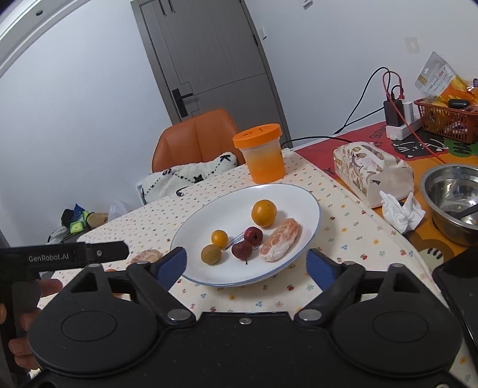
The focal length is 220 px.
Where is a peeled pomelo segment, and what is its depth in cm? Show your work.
Position in the image: (279, 243)
Opposite edges: (271, 233), (289, 248)
Span in the image = √((289 - 271)² + (248 - 233)²) = 23 px
Real span ≈ 2.9 cm
Depth = focal length × real span / span in the image = 220 × 2.9 / 23 = 27.7 cm
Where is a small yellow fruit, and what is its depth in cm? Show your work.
Position in the image: (219, 238)
Opposite edges: (212, 233), (228, 243)
Span in the image = √((228 - 212)² + (243 - 233)²) = 19 px
Real span ≈ 2.8 cm
Depth = focal length × real span / span in the image = 220 × 2.8 / 19 = 32.4 cm
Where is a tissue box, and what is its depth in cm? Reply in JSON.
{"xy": [373, 173], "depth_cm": 26.4}
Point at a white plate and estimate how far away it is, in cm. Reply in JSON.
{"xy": [209, 215], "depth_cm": 36.6}
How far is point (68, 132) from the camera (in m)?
1.43
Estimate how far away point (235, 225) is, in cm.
35.4
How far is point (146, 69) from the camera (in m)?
1.43
